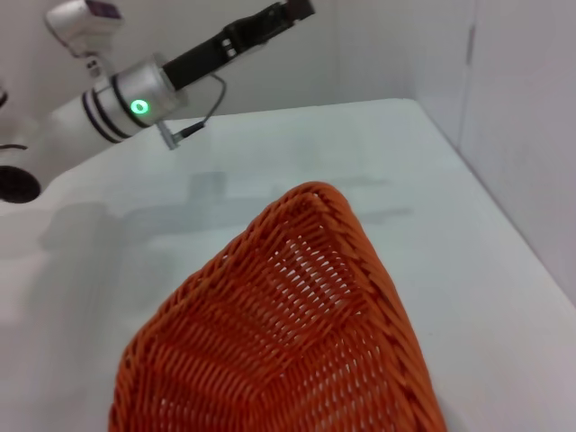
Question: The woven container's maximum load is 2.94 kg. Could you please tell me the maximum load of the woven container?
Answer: The woven container's maximum load is 2.94 kg.

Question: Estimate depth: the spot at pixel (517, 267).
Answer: Approximately 55.2 cm.

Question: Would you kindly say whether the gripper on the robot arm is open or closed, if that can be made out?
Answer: It can't be made out clearly

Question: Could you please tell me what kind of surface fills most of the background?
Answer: A smooth white tabletop

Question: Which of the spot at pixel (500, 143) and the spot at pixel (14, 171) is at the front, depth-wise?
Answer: The spot at pixel (14, 171).

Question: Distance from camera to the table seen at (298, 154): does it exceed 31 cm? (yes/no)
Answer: Yes.

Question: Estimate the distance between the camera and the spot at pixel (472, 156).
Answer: Approximately 68.8 cm.

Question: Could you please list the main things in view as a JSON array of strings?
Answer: ["red-orange woven basket", "white and black robot arm", "white table", "pale walls or panels"]

